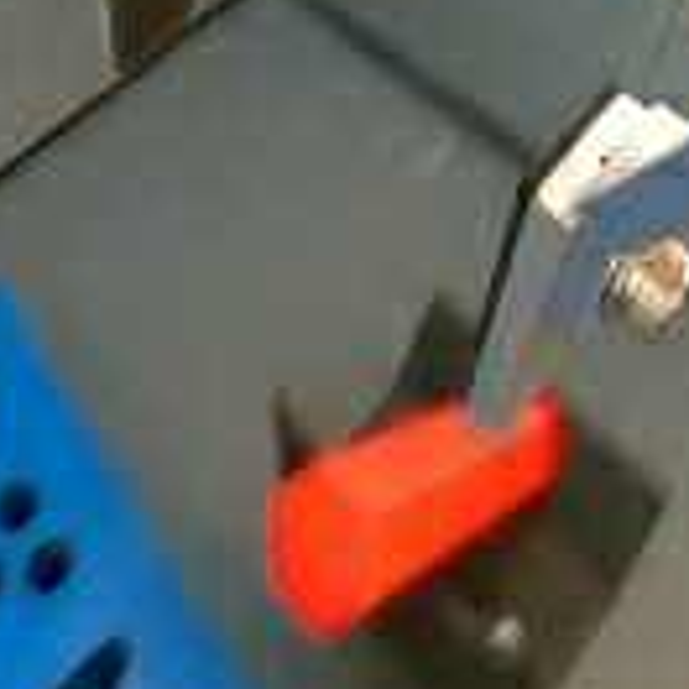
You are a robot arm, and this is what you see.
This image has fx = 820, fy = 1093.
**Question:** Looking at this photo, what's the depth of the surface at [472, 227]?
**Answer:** 46.2 cm.

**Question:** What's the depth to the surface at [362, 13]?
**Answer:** 53.4 cm.

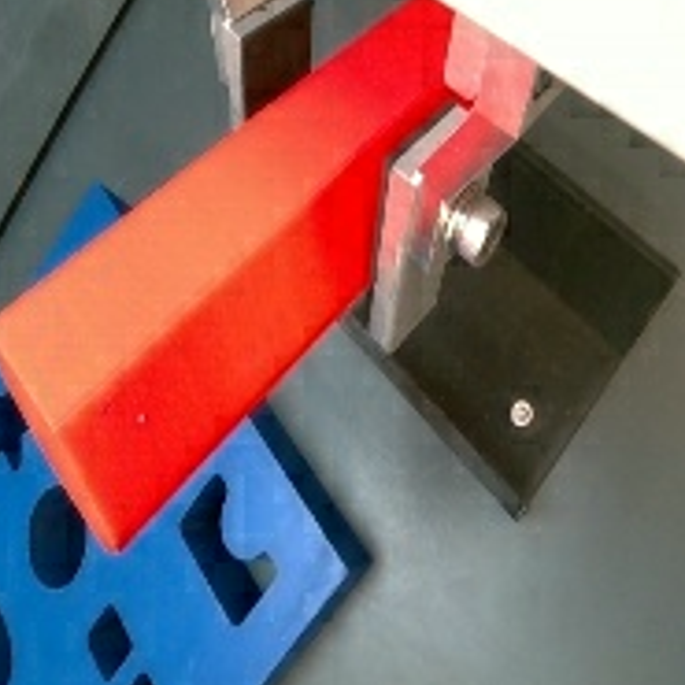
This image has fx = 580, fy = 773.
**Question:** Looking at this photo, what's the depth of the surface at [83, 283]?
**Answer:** 10.3 cm.

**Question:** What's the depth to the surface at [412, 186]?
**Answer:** 11.7 cm.

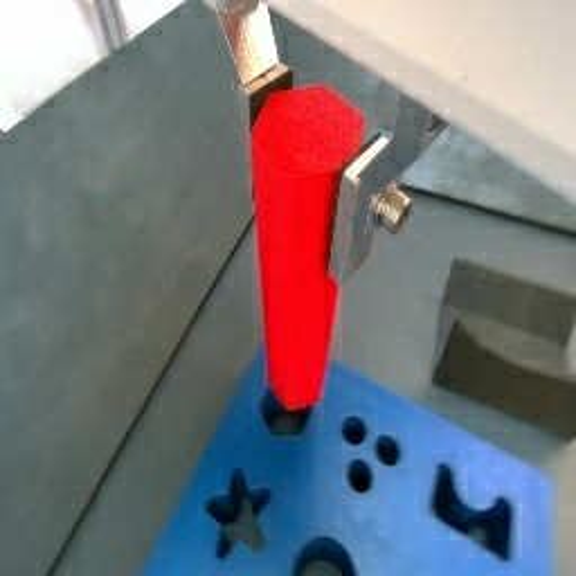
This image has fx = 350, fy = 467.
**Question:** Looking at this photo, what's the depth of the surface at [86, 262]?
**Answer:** 32.0 cm.

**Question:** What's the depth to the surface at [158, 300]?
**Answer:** 36.2 cm.

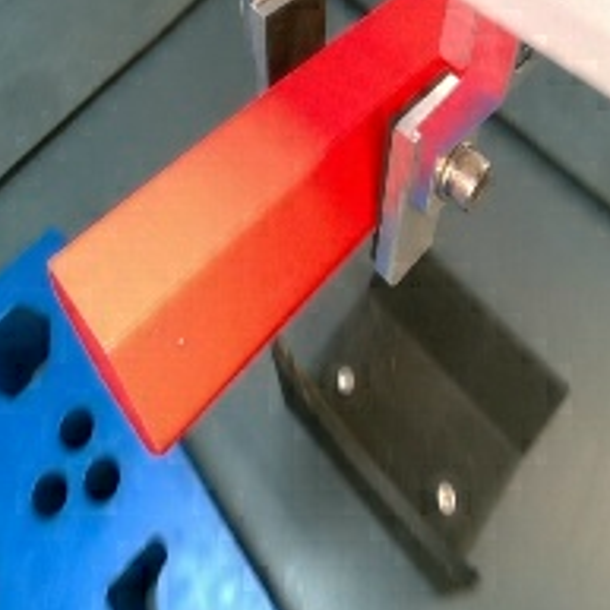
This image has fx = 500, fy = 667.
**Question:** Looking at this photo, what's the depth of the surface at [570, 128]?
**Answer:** 33.4 cm.

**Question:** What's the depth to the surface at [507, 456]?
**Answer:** 28.2 cm.

